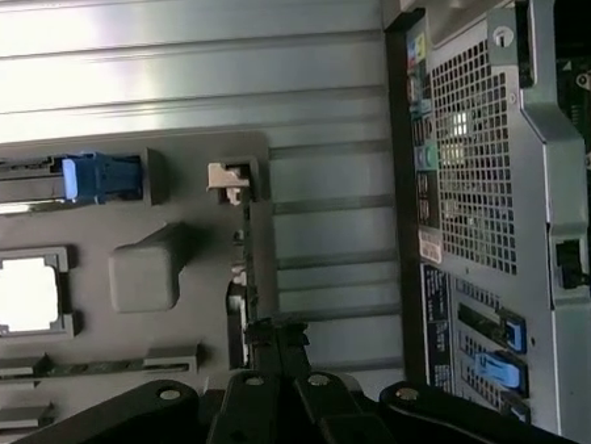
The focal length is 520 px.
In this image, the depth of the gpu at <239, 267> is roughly 11.6 in.
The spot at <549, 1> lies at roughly 8.8 in from the camera.
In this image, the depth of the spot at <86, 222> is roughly 13.9 in.
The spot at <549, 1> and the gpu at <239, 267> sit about 7.7 in from each other.
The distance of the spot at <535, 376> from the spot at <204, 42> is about 11.2 in.
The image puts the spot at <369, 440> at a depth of 3.4 in.
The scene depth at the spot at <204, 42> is 14.0 in.
